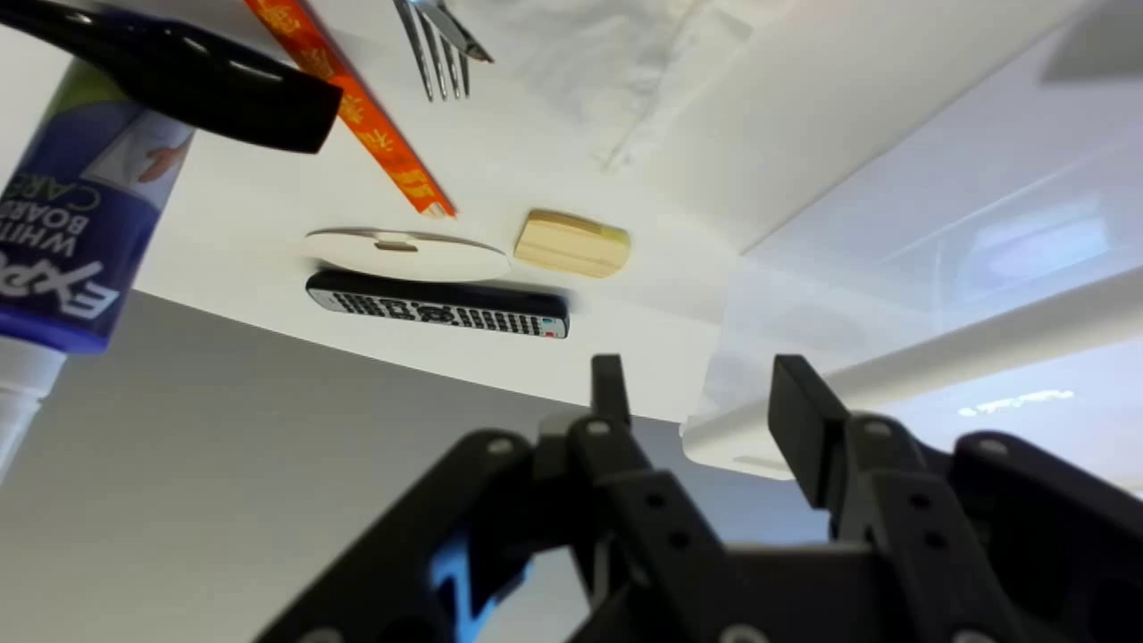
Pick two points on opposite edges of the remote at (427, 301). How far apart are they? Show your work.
Real size ≈ 20.1 cm
Endpoints: (305, 288), (569, 317)
Apparent size = √((569 - 305)² + (317 - 288)²) = 266 px
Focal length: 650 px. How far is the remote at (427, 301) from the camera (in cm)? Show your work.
Depth = focal length × real size / apparent size = 650 × 20.1 / 266 = 49.1 cm
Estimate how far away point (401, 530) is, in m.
0.096
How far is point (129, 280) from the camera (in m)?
0.264
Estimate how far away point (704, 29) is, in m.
0.236
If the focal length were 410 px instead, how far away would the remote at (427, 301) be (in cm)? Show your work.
Depth = focal length × real size / apparent size = 410 × 20.1 / 266 = 31.0 cm
